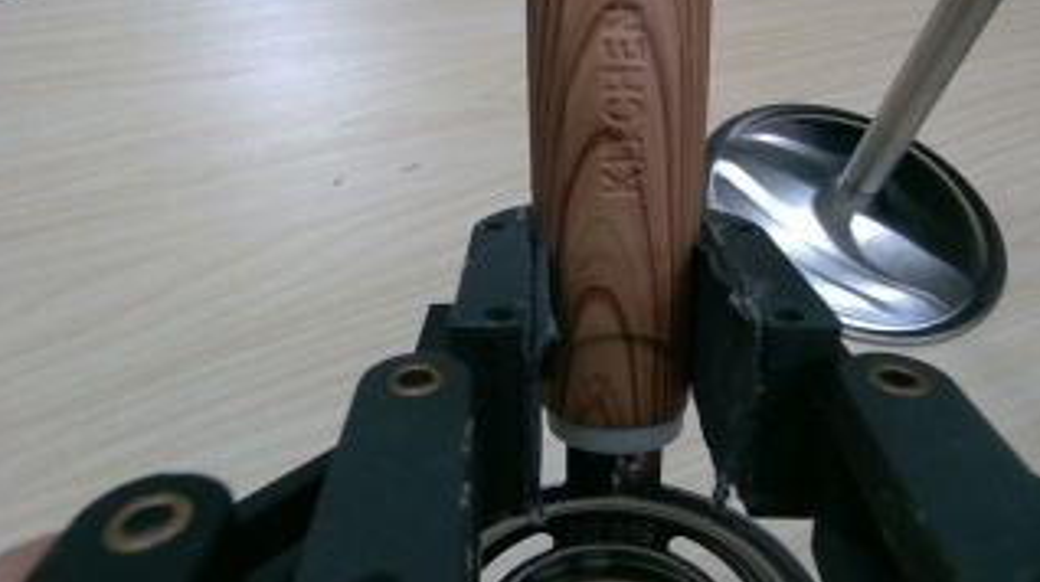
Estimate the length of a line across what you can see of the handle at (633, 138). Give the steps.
Physical span ≈ 2.5 cm
Opposite edges: (531, 138), (704, 138)
Span in pixels = 704 - 531 = 173 px
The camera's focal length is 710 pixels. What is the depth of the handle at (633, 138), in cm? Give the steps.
Depth = focal length * physical span / span in pixels = 710 * 2.5 / 173 = 10.3 cm
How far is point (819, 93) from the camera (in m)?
0.405
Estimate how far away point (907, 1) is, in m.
0.483
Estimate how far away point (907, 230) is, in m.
0.333
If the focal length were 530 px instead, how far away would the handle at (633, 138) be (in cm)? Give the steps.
Depth = focal length * physical span / span in pixels = 530 * 2.5 / 173 = 7.7 cm
